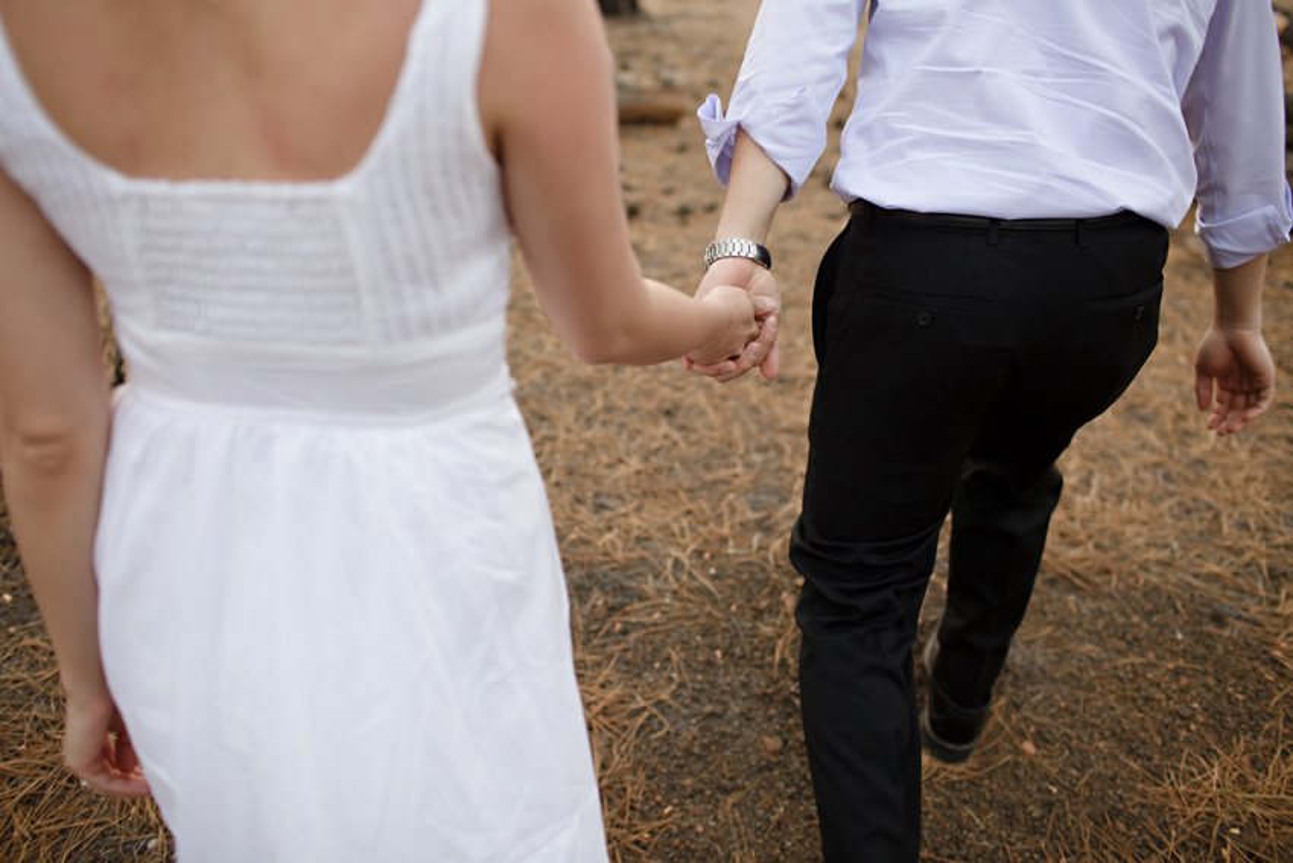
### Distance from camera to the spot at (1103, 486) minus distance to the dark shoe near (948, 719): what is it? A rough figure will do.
Around 2 feet deeper.

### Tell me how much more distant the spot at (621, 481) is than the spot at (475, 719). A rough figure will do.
It's 4 feet deeper.

